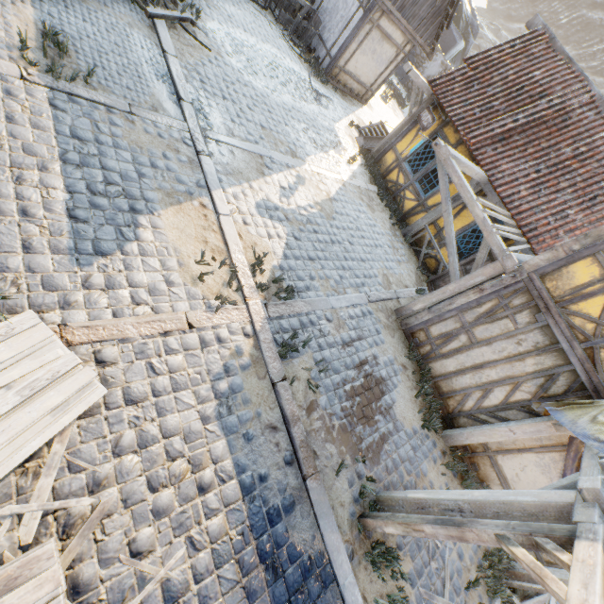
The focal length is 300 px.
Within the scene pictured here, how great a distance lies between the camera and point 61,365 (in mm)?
3180

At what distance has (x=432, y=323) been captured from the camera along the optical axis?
730 centimetres

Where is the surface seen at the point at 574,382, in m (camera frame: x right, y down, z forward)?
(4.98, 1.48, 5.53)

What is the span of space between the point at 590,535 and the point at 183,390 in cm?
442

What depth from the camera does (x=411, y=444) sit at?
20.5ft

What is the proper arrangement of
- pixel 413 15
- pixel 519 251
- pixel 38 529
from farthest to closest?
1. pixel 413 15
2. pixel 519 251
3. pixel 38 529

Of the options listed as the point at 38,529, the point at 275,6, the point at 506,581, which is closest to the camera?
the point at 38,529

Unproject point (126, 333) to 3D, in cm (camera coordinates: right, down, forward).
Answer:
(-220, 40, 379)

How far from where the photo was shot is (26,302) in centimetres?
331

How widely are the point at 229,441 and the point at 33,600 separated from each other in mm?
2068

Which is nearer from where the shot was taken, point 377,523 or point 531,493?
point 531,493

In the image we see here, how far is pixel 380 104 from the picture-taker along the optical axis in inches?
652

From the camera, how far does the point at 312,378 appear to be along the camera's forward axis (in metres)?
5.34

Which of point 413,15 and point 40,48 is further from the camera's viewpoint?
point 413,15

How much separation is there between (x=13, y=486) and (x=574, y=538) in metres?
5.15

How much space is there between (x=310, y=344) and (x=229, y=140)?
4.92m

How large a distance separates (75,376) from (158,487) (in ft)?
4.94

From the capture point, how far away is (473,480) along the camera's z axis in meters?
6.75

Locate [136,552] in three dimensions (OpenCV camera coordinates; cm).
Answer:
(-165, 249, 300)

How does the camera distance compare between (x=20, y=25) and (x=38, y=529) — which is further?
(x=20, y=25)

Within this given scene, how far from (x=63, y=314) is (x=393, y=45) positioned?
15.2 metres

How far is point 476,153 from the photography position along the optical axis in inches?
342

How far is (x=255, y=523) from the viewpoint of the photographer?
3781 mm
